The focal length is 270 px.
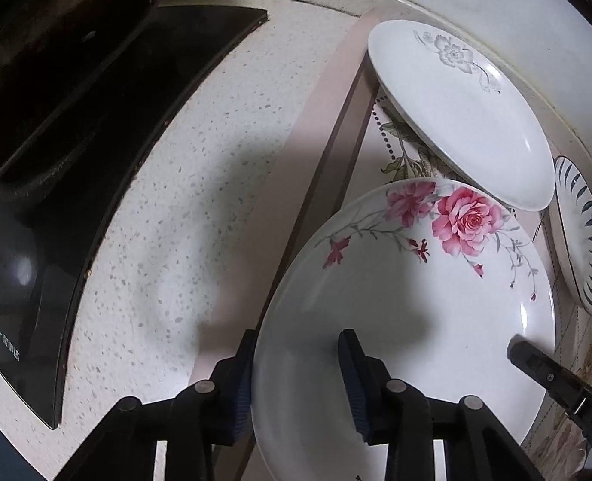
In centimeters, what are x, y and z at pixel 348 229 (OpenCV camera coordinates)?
(2.3, -0.5, 11.6)

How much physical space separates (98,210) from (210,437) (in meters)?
0.138

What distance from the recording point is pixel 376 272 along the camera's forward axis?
0.127 metres

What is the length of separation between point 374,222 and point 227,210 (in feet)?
0.247

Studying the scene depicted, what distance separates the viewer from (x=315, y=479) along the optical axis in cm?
8.3

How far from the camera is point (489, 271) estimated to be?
0.437 ft

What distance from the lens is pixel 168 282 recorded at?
0.410 feet

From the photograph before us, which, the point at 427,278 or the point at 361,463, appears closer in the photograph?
the point at 361,463

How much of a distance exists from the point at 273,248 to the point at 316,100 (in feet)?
0.352

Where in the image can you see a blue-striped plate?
(580, 233)

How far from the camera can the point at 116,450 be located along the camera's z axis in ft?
0.132

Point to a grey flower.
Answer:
(453, 54)

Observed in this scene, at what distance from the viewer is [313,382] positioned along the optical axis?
0.108 meters

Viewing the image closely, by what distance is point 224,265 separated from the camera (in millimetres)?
131

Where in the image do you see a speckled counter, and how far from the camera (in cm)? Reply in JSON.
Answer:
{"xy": [193, 182], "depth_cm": 13.9}

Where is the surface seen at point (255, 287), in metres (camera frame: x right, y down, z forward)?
(-0.020, 0.023, 0.130)

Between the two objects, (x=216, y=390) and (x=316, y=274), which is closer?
(x=216, y=390)

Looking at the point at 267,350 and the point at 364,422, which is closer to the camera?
the point at 364,422

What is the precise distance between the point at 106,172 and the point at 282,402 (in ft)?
0.534

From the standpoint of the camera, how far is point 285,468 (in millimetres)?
80

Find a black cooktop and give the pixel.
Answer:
[73, 156]
